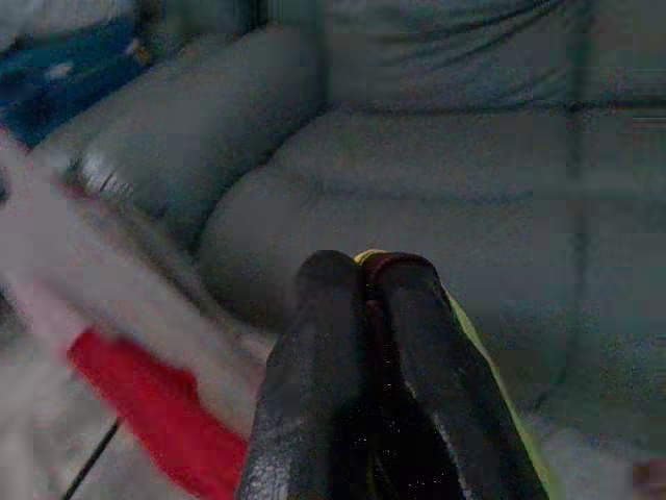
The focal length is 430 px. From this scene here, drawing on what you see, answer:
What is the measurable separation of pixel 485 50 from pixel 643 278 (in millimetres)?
530

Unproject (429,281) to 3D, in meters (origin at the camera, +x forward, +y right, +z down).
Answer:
(0.080, 0.017, 0.006)

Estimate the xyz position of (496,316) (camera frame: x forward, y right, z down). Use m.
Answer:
(0.485, 0.185, 0.077)

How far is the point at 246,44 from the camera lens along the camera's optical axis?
854 mm

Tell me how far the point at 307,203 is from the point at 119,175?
0.285 m

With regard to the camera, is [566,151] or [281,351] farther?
[566,151]

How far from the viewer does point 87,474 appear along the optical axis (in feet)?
2.848

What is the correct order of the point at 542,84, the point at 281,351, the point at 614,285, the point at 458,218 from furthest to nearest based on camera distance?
1. the point at 542,84
2. the point at 458,218
3. the point at 614,285
4. the point at 281,351

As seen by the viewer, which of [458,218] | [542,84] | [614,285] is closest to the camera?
[614,285]

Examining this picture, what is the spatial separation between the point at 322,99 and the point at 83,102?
513 mm

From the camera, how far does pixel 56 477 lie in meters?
0.895

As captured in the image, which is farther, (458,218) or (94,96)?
(94,96)

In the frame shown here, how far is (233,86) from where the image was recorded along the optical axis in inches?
30.25

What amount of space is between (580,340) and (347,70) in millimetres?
689

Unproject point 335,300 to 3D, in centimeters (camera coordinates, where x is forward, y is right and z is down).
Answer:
(7.1, 0.0, 0.9)

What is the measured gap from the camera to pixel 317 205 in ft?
2.114

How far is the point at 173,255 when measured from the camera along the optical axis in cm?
67.8

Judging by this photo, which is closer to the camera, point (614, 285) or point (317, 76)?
point (614, 285)

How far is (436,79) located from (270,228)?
0.459m

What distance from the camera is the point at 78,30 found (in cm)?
87.9

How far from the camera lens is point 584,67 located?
0.760m

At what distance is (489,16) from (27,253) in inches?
31.56

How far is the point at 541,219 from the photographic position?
21.46 inches
